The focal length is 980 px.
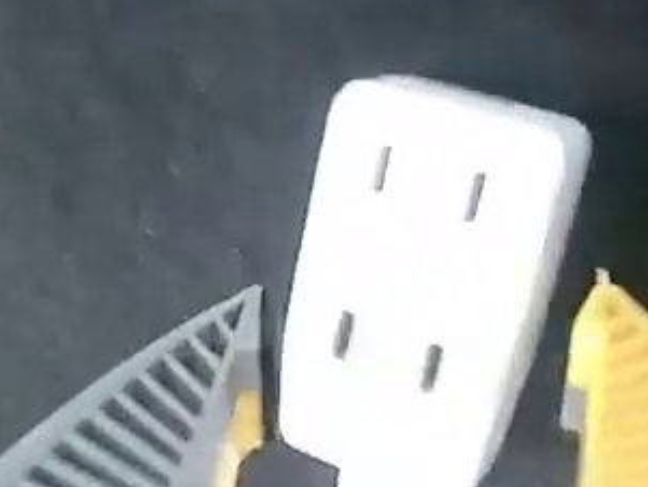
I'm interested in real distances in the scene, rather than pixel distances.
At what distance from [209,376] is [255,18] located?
0.189 ft

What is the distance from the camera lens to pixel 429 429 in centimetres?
12.1

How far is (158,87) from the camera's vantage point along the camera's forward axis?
0.150 m

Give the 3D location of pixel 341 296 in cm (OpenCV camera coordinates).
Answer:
(0.2, 0.7, 12.4)

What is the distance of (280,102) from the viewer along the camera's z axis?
14.3cm

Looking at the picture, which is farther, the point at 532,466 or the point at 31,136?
the point at 31,136

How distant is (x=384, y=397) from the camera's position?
123mm

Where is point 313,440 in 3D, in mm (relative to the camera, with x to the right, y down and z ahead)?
(-1, 25, 127)

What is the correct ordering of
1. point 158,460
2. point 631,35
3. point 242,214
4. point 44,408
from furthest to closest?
point 44,408 > point 242,214 > point 631,35 > point 158,460

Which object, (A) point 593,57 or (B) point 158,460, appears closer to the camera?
(B) point 158,460

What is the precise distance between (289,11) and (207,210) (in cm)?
3.3

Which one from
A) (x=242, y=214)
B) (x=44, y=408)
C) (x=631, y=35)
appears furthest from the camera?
(x=44, y=408)

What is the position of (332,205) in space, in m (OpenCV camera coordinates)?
(0.001, -0.005, 0.124)

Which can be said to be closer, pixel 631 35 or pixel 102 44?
pixel 631 35

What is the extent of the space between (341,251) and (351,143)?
1.4cm

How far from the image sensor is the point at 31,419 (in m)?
0.169

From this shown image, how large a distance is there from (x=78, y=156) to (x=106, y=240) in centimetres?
1.4

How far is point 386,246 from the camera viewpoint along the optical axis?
121 mm

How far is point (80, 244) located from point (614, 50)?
8.9 cm

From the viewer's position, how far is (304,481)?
150mm

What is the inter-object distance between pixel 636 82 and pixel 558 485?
0.054m

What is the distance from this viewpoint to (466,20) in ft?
0.428

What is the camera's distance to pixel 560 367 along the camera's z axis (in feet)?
0.434
